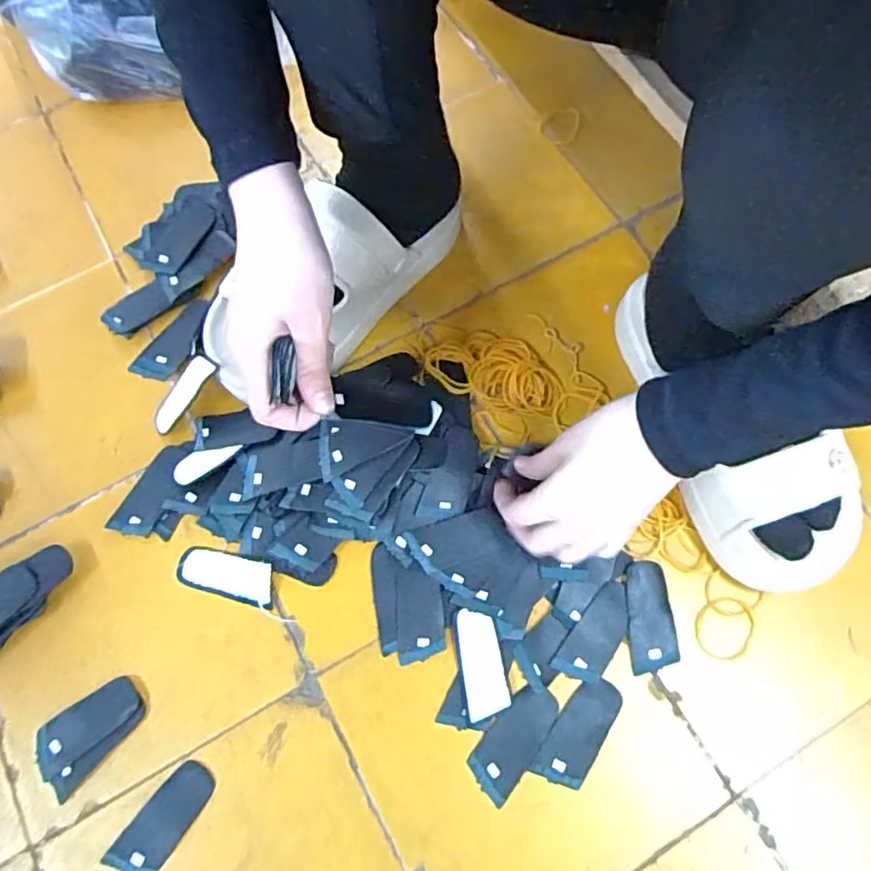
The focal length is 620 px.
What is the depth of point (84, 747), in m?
0.41
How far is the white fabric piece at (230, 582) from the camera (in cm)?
45.1
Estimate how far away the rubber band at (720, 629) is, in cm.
43.7
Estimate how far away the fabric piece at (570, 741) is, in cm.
41.1
